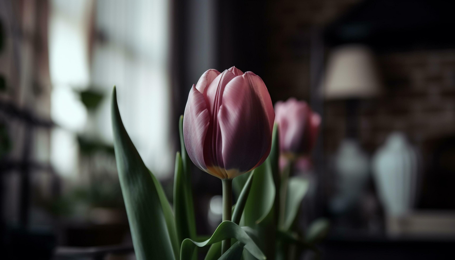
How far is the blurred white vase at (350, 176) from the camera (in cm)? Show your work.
Endpoints: (349, 139), (340, 213)
True span ≈ 32.2 cm
Span in the image = √((349 − 340)² + (213 − 139)²) = 75 px
Focal length ≈ 410 px
Depth = focal length × true span ÷ span in the image = 410 × 32.2 ÷ 75 = 176.0 cm
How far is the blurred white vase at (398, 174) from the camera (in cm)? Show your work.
Endpoints: (395, 131), (395, 217)
True span ≈ 31.0 cm
Span in the image = 217 − 131 = 86 px
Depth = focal length × true span ÷ span in the image = 410 × 31.0 ÷ 86 = 147.8 cm
